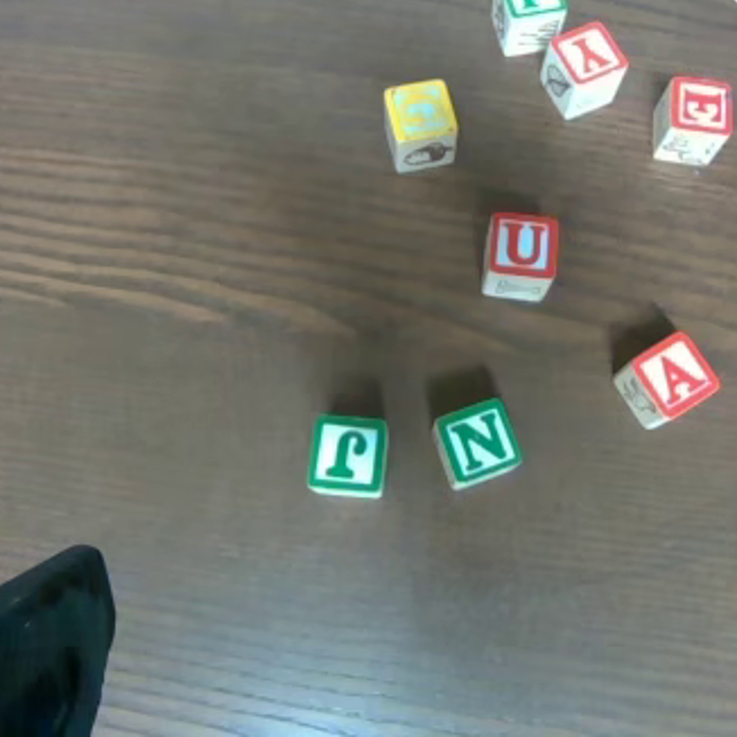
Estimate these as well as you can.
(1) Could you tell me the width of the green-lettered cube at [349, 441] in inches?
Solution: 1.2 inches
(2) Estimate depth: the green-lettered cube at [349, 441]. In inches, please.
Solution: 11.9 inches
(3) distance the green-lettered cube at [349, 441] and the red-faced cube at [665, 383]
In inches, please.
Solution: 5.4 inches
